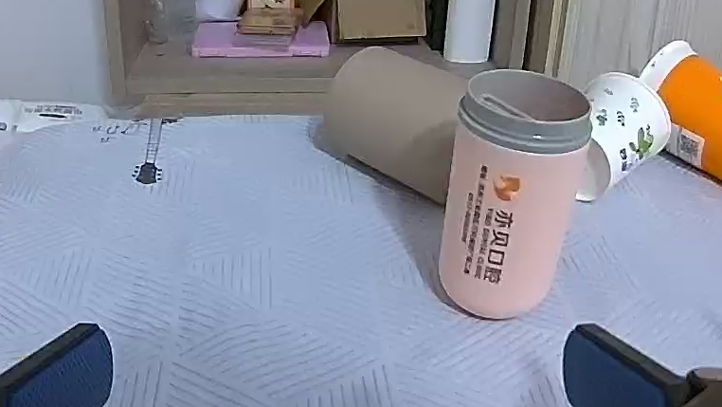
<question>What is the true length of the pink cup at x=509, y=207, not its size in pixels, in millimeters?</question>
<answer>122 millimeters</answer>
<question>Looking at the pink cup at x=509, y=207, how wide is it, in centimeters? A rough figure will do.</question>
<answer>6 centimeters</answer>
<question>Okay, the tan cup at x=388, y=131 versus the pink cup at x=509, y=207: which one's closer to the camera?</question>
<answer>the pink cup</answer>
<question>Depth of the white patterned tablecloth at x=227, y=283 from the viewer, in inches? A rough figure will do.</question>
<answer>14 inches</answer>
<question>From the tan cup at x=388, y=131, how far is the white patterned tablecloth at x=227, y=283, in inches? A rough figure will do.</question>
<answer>5 inches</answer>
